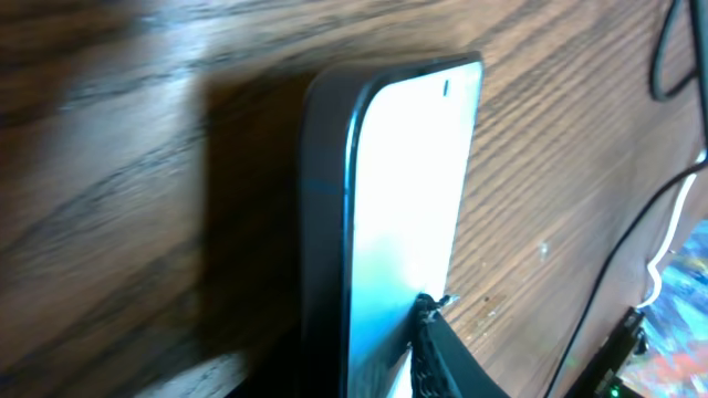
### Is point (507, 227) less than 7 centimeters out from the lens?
no

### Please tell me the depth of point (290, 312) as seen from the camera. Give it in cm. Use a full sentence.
The z-distance from the camera to point (290, 312) is 10 centimeters.

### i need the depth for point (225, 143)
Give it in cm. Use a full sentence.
Seen from the camera, point (225, 143) lies at a depth of 7 centimeters.

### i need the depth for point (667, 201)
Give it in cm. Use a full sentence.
The distance from the camera to point (667, 201) is 40 centimeters.

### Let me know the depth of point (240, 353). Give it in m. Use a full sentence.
The distance from the camera to point (240, 353) is 0.09 meters.

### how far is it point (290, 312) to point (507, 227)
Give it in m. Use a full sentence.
The estimated distance from point (507, 227) to point (290, 312) is 0.11 meters.

